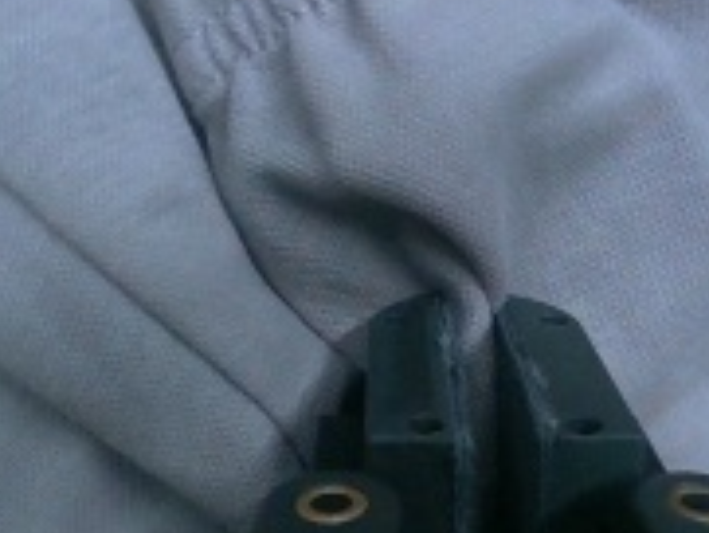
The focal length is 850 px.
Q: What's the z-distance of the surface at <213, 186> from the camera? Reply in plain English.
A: It's about 10.1 cm away.
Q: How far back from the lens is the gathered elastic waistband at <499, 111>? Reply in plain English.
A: Looks like 10.1 cm.
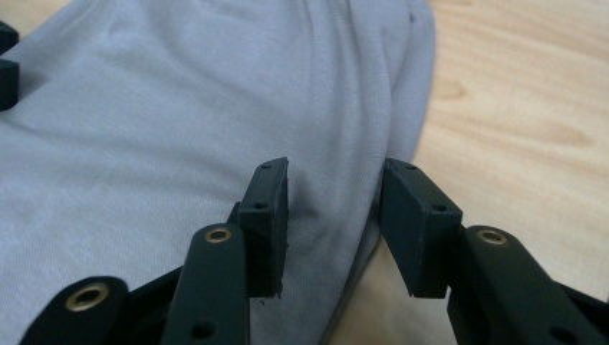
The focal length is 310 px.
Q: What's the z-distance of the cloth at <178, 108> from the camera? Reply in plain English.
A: It's about 12.3 cm away.
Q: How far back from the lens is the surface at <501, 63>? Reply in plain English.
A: Looks like 14.7 cm.
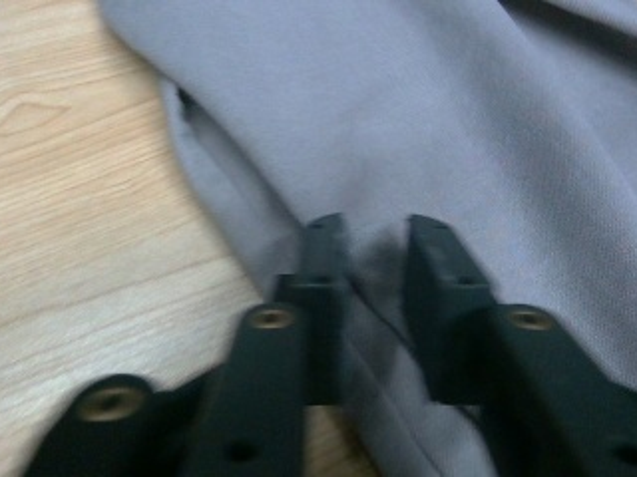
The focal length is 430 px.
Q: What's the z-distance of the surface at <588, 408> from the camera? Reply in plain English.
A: It's about 5.1 cm away.
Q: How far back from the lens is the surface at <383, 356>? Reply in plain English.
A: Looks like 9.0 cm.
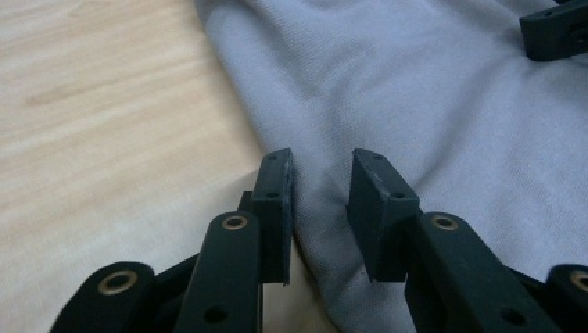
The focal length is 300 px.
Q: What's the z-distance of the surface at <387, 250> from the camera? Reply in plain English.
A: It's about 7.4 cm away.
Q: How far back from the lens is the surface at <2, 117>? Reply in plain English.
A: Looks like 12.7 cm.
